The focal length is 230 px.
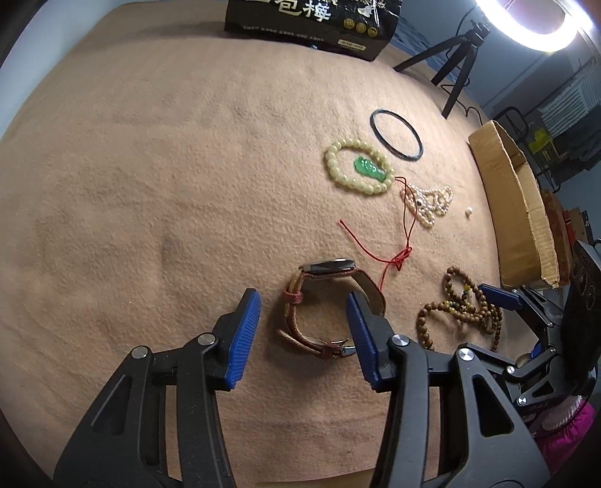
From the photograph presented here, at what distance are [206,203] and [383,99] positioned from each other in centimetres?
24.6

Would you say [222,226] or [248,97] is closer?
[222,226]

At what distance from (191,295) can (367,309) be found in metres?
0.092

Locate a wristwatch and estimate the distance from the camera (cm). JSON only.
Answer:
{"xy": [331, 300], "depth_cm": 13.9}

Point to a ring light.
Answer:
(533, 26)

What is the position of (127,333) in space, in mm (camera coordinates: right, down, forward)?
(-99, 55, 95)

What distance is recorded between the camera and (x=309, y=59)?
8.87 inches

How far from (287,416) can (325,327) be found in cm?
6.2

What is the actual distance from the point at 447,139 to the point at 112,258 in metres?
0.394

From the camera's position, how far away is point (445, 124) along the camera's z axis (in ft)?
0.939

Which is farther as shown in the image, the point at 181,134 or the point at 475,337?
the point at 475,337

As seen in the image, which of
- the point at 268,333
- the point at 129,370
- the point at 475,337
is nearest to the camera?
the point at 129,370

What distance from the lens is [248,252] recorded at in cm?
13.3

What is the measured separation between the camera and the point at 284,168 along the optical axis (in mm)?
159

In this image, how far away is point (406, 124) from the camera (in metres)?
0.235

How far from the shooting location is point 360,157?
0.187 meters

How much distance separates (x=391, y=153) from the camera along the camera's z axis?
0.676 feet

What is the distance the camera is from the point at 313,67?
0.222 meters

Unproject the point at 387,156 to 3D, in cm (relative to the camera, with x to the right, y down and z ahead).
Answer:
(8.3, -7.7, 20.1)
